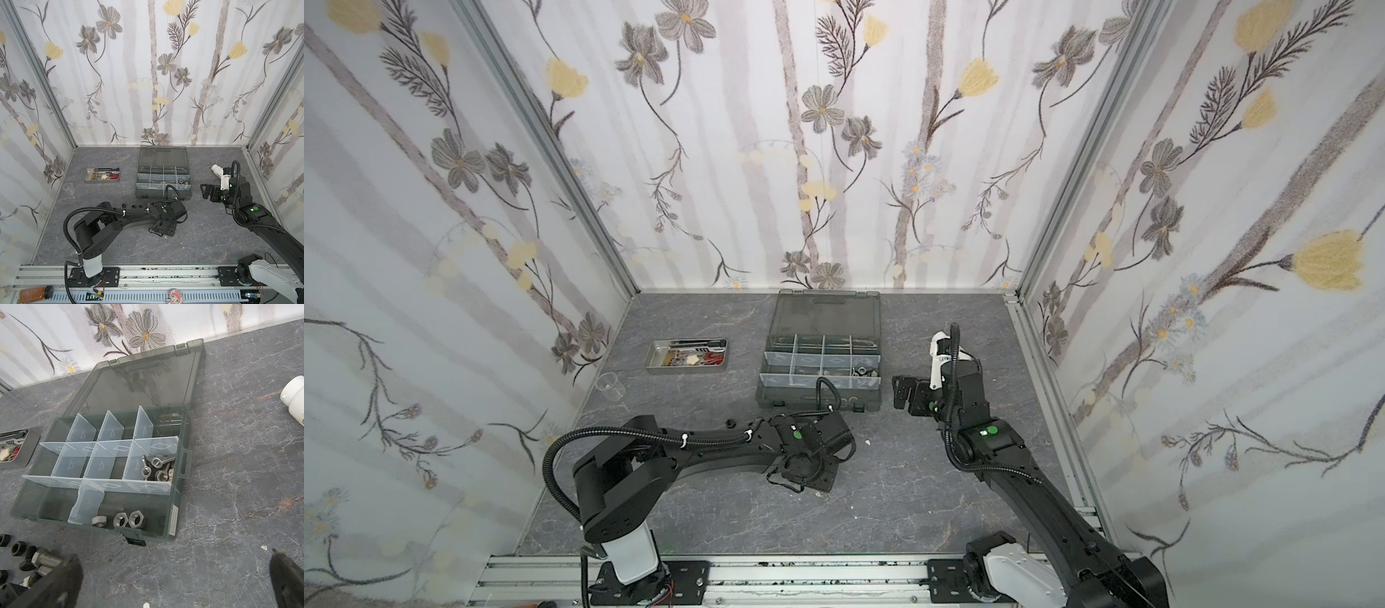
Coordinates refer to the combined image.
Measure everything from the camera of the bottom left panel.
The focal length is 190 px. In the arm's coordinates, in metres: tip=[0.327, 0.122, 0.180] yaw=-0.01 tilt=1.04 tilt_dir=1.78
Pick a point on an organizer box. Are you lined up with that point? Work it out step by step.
Organizer box: at (175, 495)
Spot straight below the gripper: (221, 575)
Error right in the picture ≈ -0.045 m
Error up in the picture ≈ 0.087 m
Picture right, in the arm's axes = (cos(yaw), sin(yaw)) = (cos(-0.01), sin(-0.01)) = (1.000, -0.010)
Picture up, in the arm's axes = (-sin(yaw), cos(yaw)) = (0.010, 1.000)
Move = error right × picture right + error up × picture up = -0.045 × (1.000, -0.010) + 0.087 × (0.010, 1.000) = (-0.044, 0.087) m
Goal = tip + move = (0.327, 0.122) + (-0.044, 0.087) = (0.283, 0.209) m
Length of the move = √((-0.044)² + 0.087²) = 0.097 m
Lined up (within 0.02 m)? 0.097 ≥ 0.02, so no
